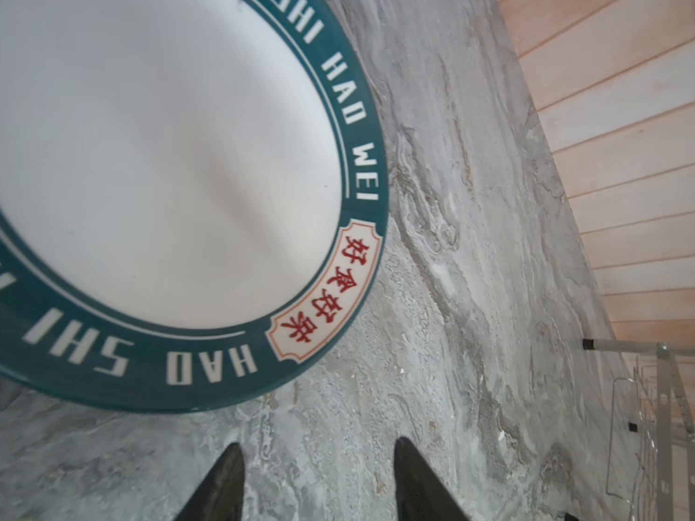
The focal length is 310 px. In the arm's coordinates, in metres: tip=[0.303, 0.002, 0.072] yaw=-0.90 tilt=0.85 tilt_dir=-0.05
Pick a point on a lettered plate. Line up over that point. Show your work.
Lettered plate: at (134, 162)
Spot straight below the gripper: (234, 414)
Offset right in the picture: about -0.047 m
Offset up in the picture: about 0.096 m
Picture right, in the arm's axes = (cos(yaw), sin(yaw)) = (cos(-0.90), sin(-0.90)) = (0.622, -0.783)
Picture up, in the arm's axes = (-sin(yaw), cos(yaw)) = (0.783, 0.622)
Move = offset right * picture right + offset up * picture up = -0.047 * (0.622, -0.783) + 0.096 * (0.783, 0.622) = (0.046, 0.097) m
Target = tip + move = (0.303, 0.002) + (0.046, 0.097) = (0.349, 0.099) m
Length of the move = sqrt(0.046^2 + 0.097^2) = 0.107 m
Lined up before moving (within 0.02 m)? 0.107 >= 0.02, so no
